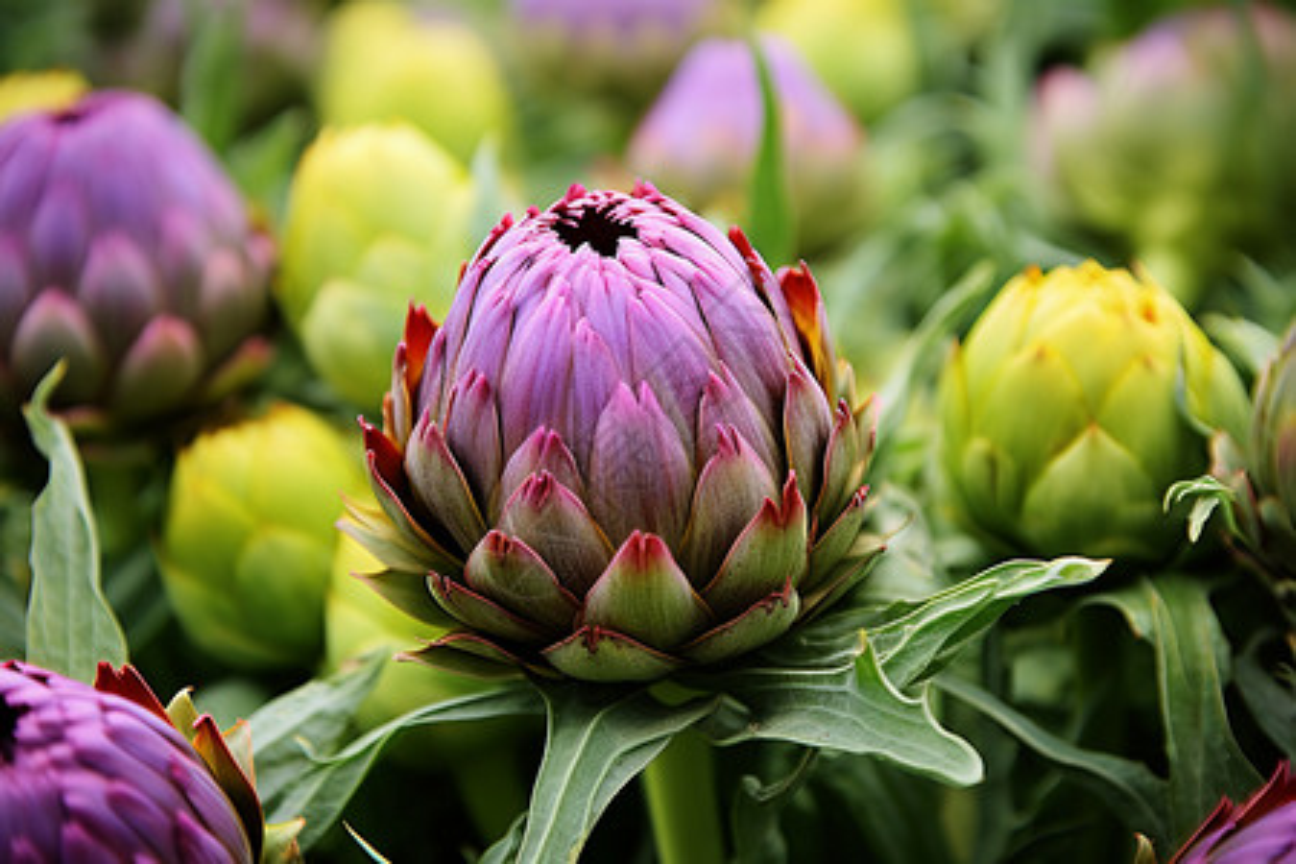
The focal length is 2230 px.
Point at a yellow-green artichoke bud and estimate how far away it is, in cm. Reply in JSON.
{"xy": [1081, 413], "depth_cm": 48.4}
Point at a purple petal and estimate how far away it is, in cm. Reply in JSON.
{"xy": [637, 470], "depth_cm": 42.1}
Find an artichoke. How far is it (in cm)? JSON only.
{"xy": [617, 450], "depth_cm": 42.1}
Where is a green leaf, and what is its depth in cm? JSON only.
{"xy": [64, 557], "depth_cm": 48.8}
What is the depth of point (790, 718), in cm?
42.9
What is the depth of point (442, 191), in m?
0.61
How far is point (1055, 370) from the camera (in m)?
0.49
